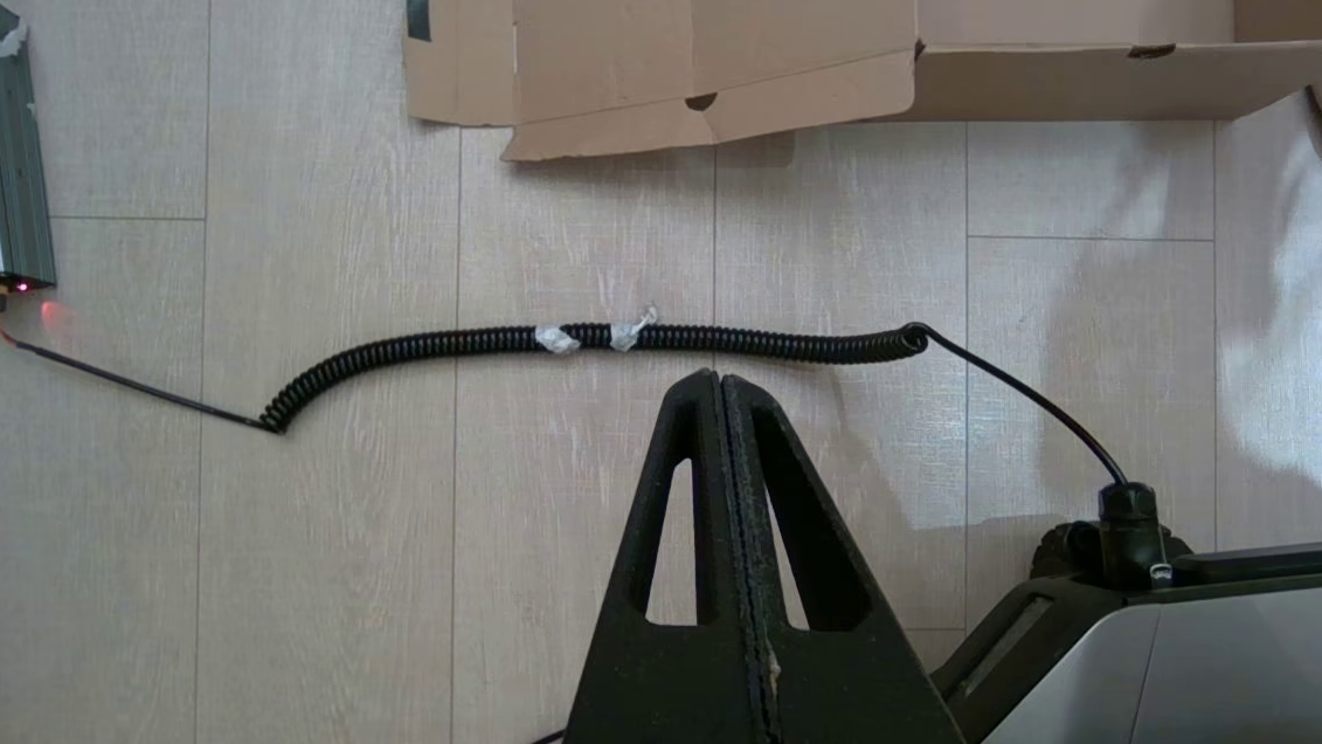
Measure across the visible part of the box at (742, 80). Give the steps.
Real size ≈ 67.7 cm
Endpoints: (407, 80), (1314, 80)
Size in the image = 1314 − 407 = 907 px
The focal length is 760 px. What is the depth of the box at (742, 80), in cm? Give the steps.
Distance = focal length × real size / size in the image = 760 × 67.7 / 907 = 56.7 cm
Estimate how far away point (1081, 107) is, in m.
0.583
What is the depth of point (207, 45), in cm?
61.0
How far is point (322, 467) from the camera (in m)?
0.610
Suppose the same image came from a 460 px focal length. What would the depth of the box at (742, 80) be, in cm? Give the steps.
Distance = focal length × real size / size in the image = 460 × 67.7 / 907 = 34.3 cm
